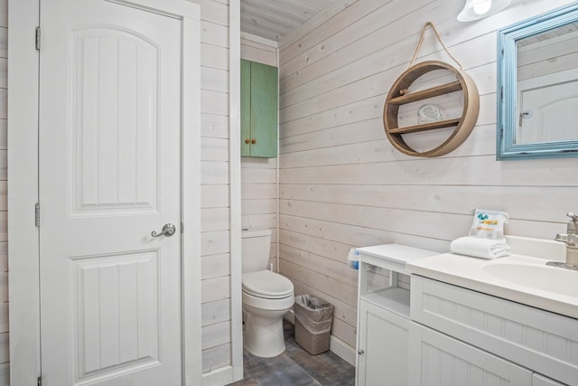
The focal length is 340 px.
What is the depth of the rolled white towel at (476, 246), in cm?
137.8
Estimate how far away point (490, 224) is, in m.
1.454
